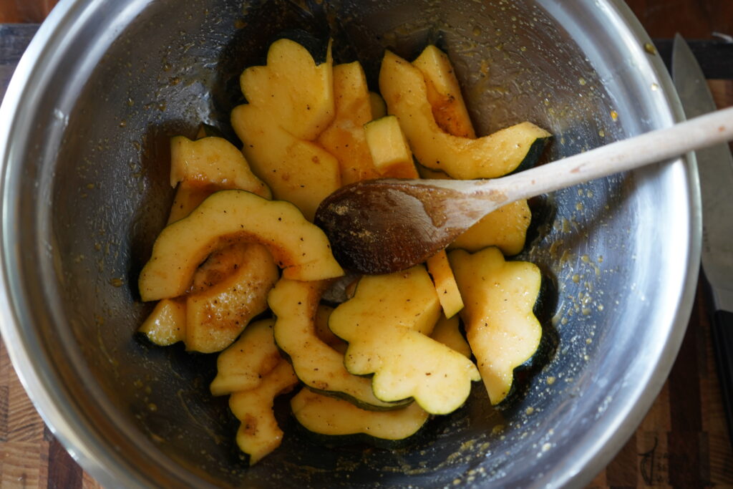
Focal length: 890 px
The camera is separated from the scalloped squash slice at x=232, y=230 by 0.456 metres.
